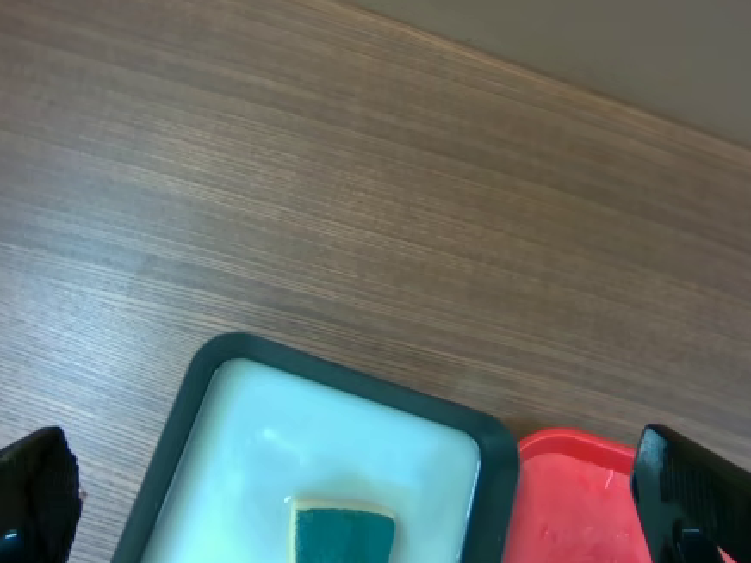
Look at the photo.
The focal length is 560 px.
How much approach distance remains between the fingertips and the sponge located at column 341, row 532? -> Roughly 0.126 meters ahead of the tips.
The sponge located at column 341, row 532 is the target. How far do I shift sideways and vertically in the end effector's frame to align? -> Shift 0.007 meters to the left and 0.182 meters down.
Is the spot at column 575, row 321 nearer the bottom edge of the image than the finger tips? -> No.
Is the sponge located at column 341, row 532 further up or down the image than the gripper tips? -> In the image, the sponge located at column 341, row 532 appears further down.
